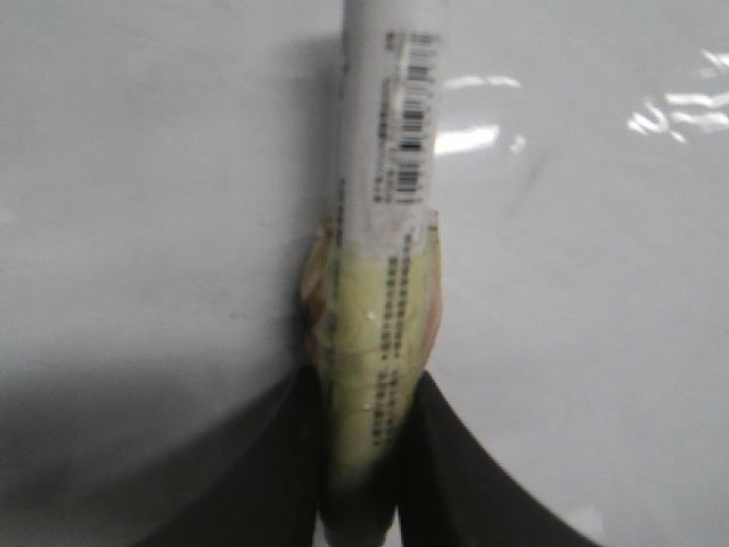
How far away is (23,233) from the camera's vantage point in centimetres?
10.8

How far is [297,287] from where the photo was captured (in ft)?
0.393

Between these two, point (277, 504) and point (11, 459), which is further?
point (11, 459)

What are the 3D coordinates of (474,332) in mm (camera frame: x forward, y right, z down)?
(129, 25, 19)

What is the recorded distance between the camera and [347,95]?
0.084 meters

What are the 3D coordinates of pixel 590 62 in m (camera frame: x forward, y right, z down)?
(0.119, 0.047, -0.040)

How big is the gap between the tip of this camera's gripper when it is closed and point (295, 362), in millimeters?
19

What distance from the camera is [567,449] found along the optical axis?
14.1 centimetres

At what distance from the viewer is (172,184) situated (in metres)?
0.110

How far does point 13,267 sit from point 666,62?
0.459ft

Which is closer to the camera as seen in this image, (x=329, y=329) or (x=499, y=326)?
(x=329, y=329)

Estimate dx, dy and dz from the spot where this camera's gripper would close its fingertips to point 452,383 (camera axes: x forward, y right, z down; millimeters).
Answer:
(15, 21, -2)

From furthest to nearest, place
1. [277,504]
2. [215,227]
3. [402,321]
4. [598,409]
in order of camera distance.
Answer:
1. [598,409]
2. [215,227]
3. [402,321]
4. [277,504]

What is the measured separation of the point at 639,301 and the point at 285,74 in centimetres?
9.6

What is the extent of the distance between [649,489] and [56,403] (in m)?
0.146

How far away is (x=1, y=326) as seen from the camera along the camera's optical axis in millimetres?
111

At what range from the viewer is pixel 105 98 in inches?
4.14

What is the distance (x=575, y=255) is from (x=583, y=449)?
51 mm

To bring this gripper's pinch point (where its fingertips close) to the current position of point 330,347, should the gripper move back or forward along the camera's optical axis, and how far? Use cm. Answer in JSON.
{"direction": "back", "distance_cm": 2.2}

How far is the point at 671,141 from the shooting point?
12.6 centimetres

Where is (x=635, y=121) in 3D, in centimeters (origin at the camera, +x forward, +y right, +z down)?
(12.3, 5.9, -2.8)

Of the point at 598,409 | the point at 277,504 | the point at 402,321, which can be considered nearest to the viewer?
the point at 277,504

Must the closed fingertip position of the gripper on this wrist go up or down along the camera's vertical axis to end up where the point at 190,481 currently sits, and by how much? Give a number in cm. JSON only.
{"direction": "down", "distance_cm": 1.8}

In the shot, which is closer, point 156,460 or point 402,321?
point 402,321

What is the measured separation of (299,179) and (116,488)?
7.8cm

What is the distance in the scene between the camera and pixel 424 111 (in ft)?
0.272

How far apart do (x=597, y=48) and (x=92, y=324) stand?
0.388 ft
